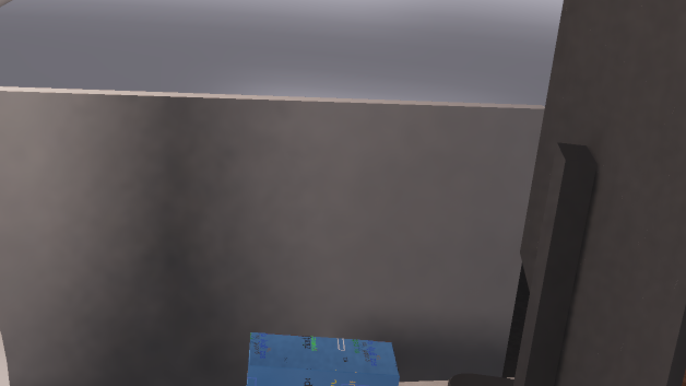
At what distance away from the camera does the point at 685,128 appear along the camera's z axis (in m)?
0.582

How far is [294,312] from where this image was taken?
126.3cm

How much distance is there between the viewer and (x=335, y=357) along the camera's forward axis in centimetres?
88.2

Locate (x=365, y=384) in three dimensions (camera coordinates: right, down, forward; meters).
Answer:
(0.019, 0.166, 0.862)

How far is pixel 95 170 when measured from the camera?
3.725ft

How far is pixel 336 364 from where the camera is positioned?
86.8cm

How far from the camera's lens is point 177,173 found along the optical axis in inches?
45.76

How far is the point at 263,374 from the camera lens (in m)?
0.854

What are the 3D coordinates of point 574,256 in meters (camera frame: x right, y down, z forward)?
(0.191, 0.052, 0.831)

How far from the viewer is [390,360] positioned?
2.909 feet

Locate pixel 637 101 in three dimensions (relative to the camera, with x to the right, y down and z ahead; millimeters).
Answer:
(205, -64, 705)

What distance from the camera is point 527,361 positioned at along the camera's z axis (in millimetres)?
871
